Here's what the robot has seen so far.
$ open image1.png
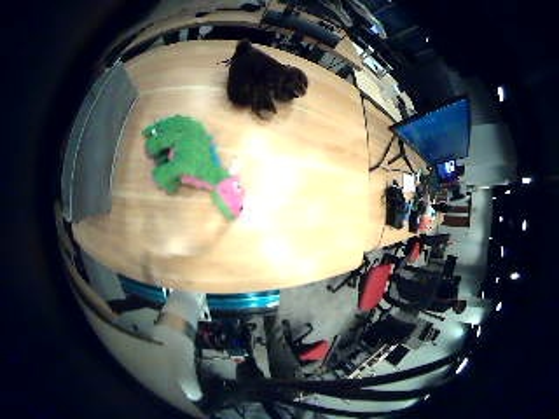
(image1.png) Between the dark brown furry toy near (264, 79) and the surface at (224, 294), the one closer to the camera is the dark brown furry toy near (264, 79).
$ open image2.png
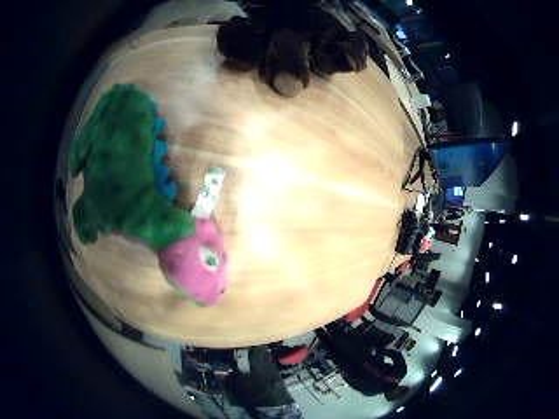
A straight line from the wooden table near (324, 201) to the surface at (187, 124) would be 19 cm long.
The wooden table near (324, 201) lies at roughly 18 cm from the camera.
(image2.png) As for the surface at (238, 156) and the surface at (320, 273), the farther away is the surface at (320, 273).
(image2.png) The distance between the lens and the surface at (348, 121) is 19 cm.
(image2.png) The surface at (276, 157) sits 15 cm from the camera.
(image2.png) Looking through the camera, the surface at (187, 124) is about 10 cm away.
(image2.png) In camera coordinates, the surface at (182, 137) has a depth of 10 cm.
